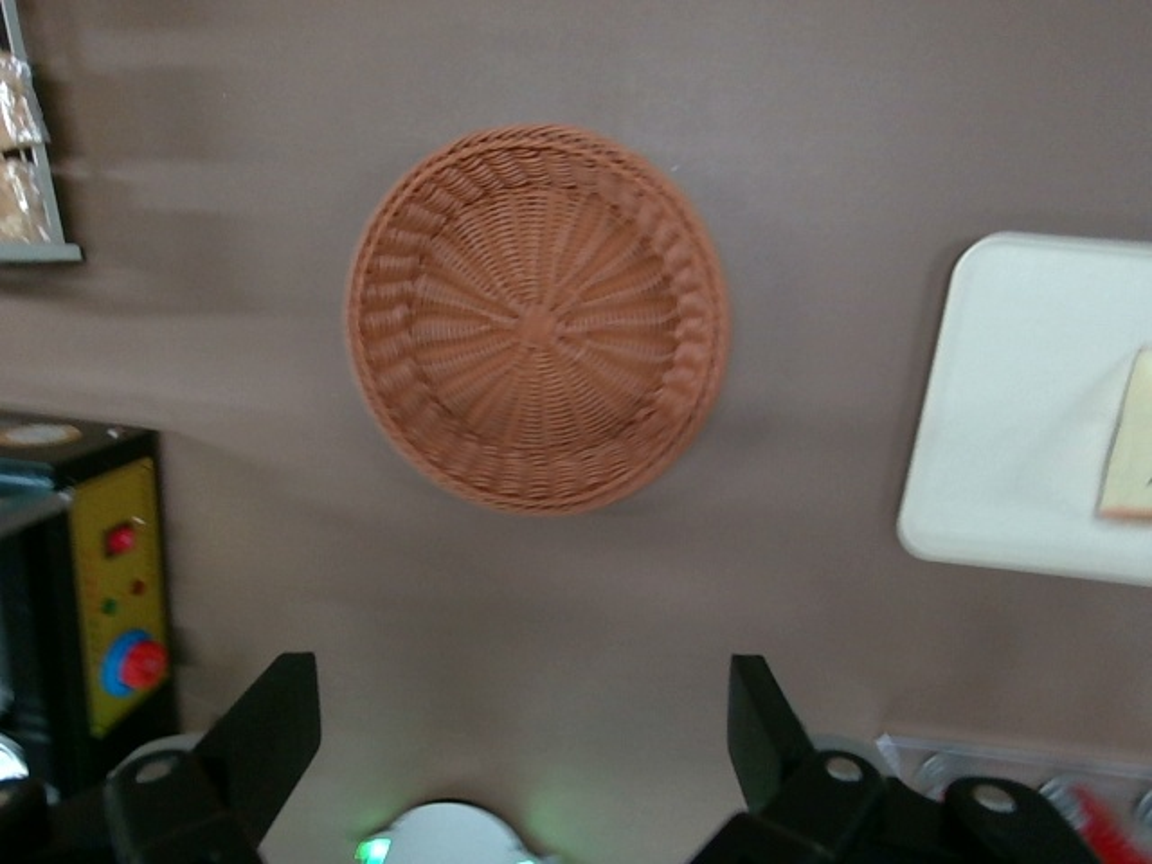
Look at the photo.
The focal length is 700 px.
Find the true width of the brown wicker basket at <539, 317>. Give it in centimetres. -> 29
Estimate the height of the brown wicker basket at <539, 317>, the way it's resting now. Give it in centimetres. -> 6
